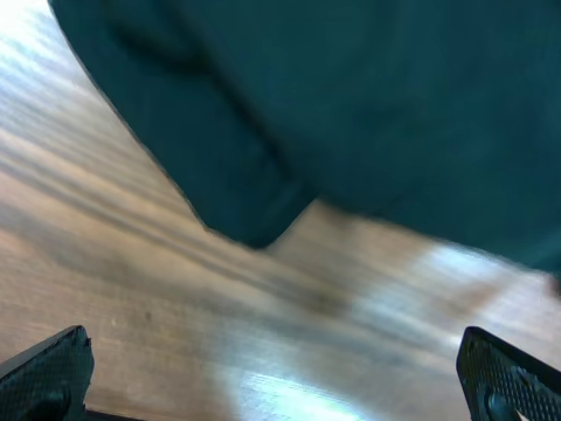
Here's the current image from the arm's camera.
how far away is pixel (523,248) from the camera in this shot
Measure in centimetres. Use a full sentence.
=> The distance between the lens and pixel (523,248) is 30.5 cm.
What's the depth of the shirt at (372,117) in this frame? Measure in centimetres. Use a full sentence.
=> The shirt at (372,117) sits 23.9 cm from the camera.
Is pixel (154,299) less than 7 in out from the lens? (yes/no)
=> no
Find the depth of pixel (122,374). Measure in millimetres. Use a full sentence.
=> Pixel (122,374) lies at roughly 235 mm from the camera.
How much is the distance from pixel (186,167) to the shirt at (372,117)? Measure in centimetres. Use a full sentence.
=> A straight line from pixel (186,167) to the shirt at (372,117) would be 11.9 cm long.
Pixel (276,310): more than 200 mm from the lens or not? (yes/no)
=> yes
